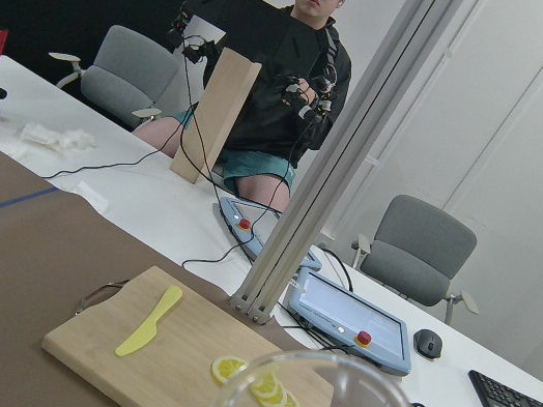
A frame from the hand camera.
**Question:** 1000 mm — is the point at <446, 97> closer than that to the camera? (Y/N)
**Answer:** N.

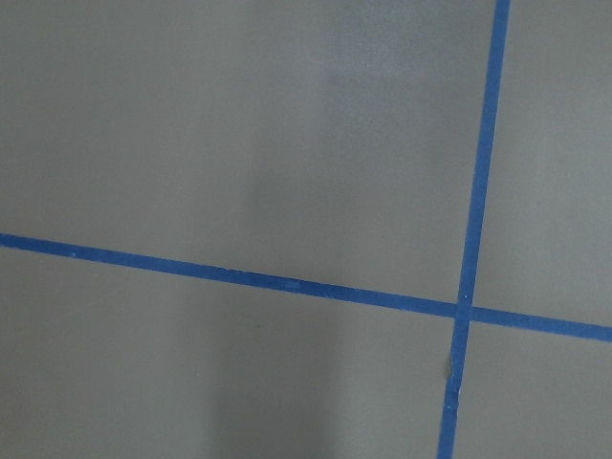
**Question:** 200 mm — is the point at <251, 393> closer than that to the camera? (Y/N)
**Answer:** N.

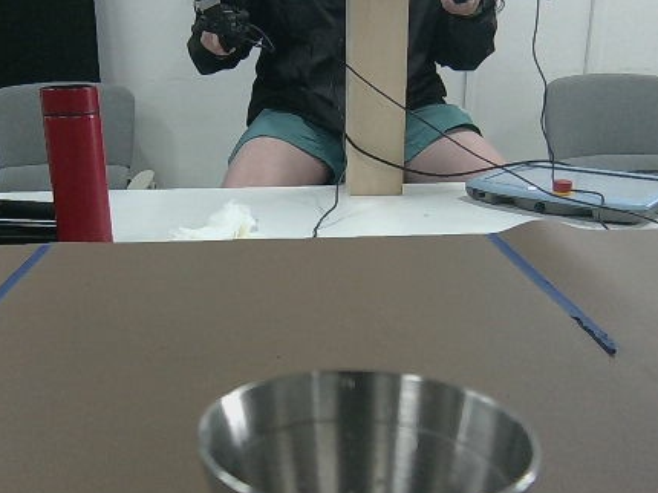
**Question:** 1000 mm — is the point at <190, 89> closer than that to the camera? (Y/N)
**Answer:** N.

